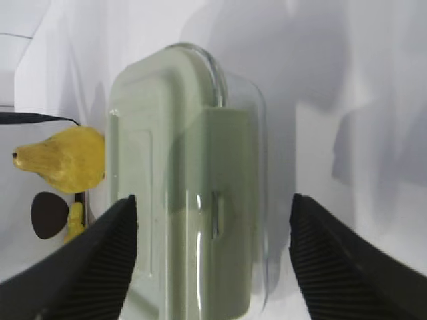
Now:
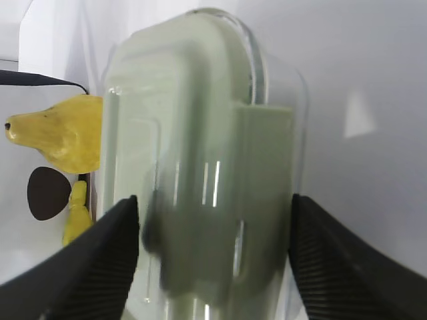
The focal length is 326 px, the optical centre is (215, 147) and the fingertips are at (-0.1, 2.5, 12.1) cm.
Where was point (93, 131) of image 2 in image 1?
[85, 154]
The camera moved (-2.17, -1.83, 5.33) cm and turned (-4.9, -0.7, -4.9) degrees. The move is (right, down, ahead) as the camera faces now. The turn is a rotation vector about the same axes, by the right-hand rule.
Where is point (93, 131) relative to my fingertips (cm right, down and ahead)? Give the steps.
Match in image 1: (85, 154)
Lens distortion: small
Corrected for the turn = (85, 154) rotated by (4.9, 0.7, 4.9) degrees = (90, 115)
Disparity in y = 115 - 131 = -16 px
Pixels from centre = 115 - 147 = -32 px
Depth = (focal length × move down - pixels from centre × move ahead) / disparity = (326 × (-1.83) - (-32) × 5.33) / (-16) = (-596.58 - (-170.56)) / (-16) = -426.02 / (-16) = 26.6 cm
Right of the camera = (x - centre x) × depth / focal length = (93 - 215) × 26.6 / 326 = -10.0 cm
Down from the camera = (y - centre y) × depth / focal length = (131 - 147) × 26.6 / 326 = -1.3 cm
Offset = (right, down, depth) - fingertips = (-10.0, -1.3, 26.6) - (-0.1, 2.5, 12.1) = (-9.9, -3.8, 14.5) cm
Between the fingers? no
